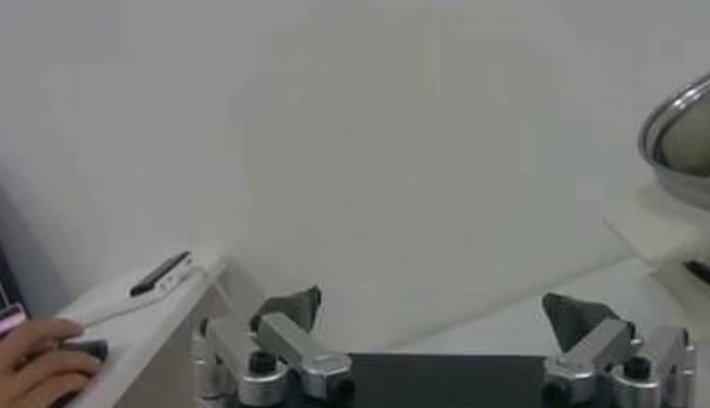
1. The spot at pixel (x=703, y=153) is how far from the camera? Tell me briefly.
Looks like 42.2 centimeters.
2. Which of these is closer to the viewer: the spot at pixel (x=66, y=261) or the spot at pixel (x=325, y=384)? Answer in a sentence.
That's the spot at pixel (x=325, y=384).
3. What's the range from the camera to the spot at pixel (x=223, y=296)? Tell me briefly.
Roughly 74.9 centimeters from the viewpoint.
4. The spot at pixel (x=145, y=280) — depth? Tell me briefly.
68.3 centimeters.
